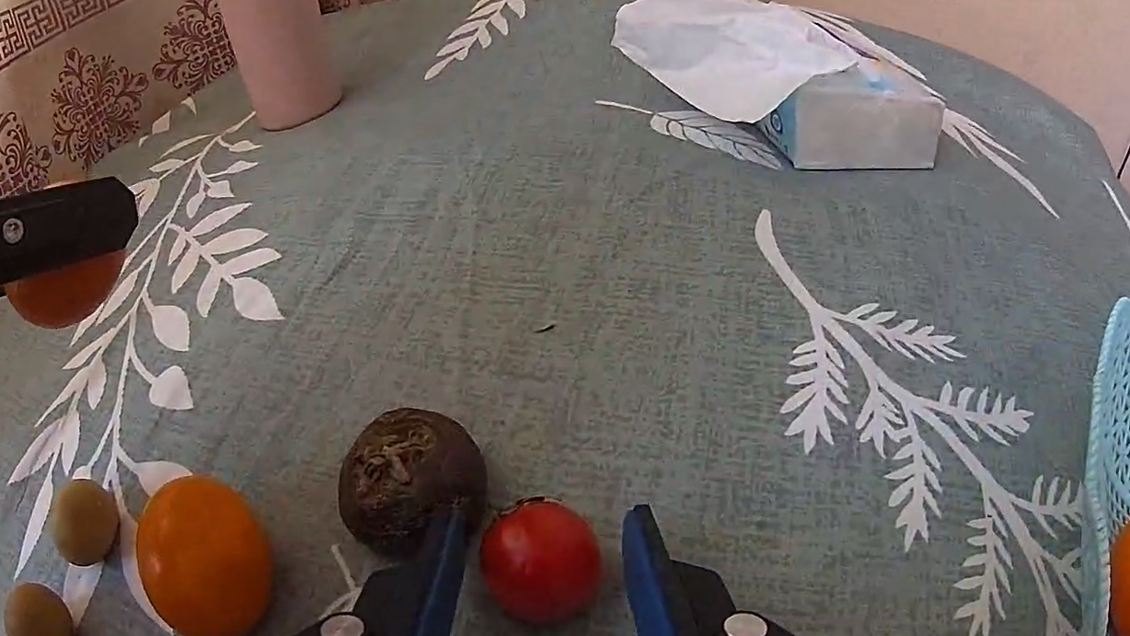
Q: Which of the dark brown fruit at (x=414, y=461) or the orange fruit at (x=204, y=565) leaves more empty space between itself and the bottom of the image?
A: the dark brown fruit
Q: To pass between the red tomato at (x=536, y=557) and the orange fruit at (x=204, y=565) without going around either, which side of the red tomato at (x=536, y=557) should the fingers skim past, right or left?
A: left
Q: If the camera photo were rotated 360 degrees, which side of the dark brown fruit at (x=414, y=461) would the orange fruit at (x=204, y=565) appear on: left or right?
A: left
